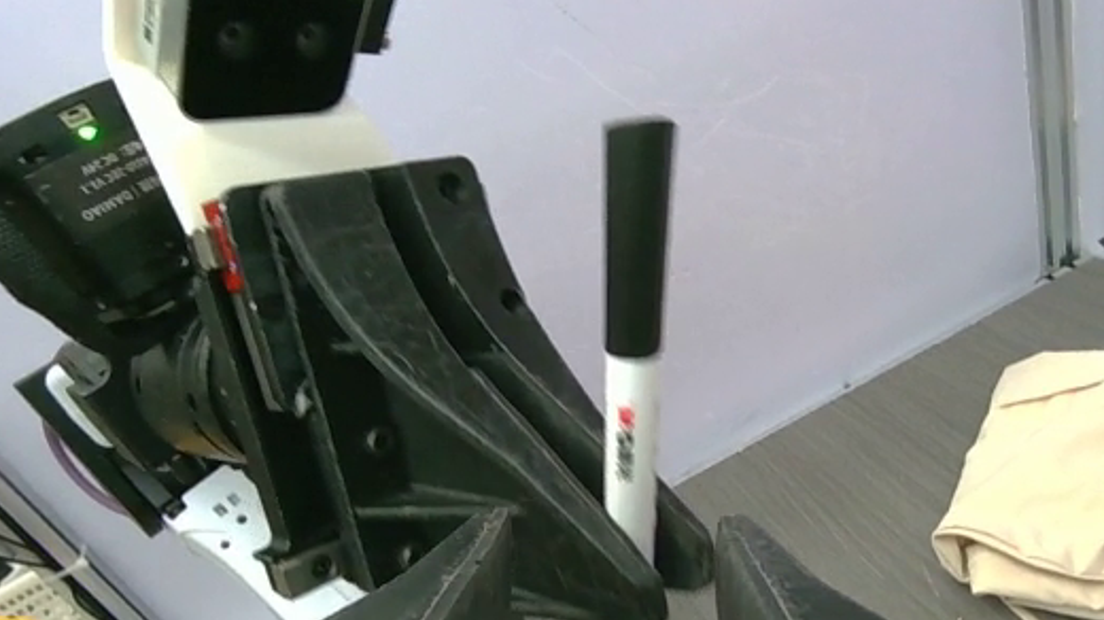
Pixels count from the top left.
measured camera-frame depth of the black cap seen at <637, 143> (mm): 136
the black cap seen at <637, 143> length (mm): 40
